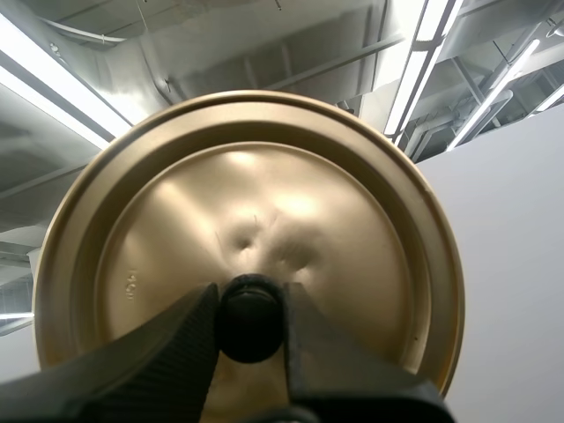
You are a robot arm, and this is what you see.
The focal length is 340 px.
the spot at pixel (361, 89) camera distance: 2.5 meters
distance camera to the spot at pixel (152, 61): 1.9 meters
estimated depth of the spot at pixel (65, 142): 2.1 meters
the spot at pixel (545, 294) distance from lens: 0.4 meters
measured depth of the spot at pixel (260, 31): 1.9 meters
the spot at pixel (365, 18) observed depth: 2.0 meters
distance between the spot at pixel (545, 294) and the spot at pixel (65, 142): 2.4 meters
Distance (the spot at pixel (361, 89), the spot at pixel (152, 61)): 1.4 meters
